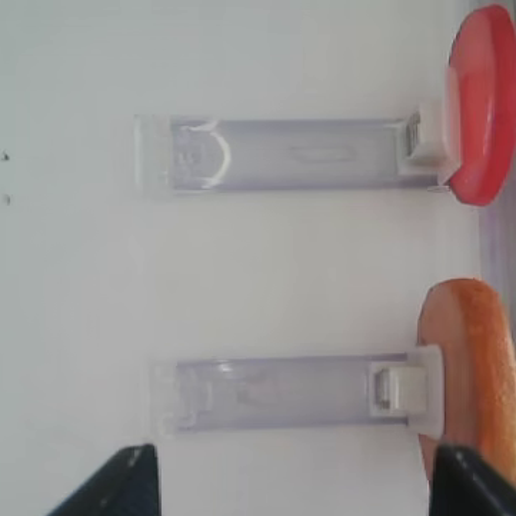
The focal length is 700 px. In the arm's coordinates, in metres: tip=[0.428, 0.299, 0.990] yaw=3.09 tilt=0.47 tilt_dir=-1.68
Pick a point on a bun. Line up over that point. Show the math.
Bun: at (463, 315)
Going straight down, the gripper lands at: (278, 413)
Error right in the picture ~ 0.067 m
Error up in the picture ~ 0.040 m
Picture right, in the arm's axes = (cos(yaw), sin(yaw)) = (cos(3.09), sin(3.09)) = (-0.999, 0.052)
Picture up, in the arm's axes = (-sin(yaw), cos(yaw)) = (-0.052, -0.999)
Move = error right * picture right + error up * picture up = 0.067 * (-0.999, 0.052) + 0.040 * (-0.052, -0.999) = (-0.069, -0.036) m
New position = tip + move = (0.428, 0.299) + (-0.069, -0.036) = (0.359, 0.263) m
Distance to move = sqrt((-0.069)**2 + (-0.036)**2) = 0.078 m
Lined up already (within 0.02 m)? 0.078 >= 0.02, so no
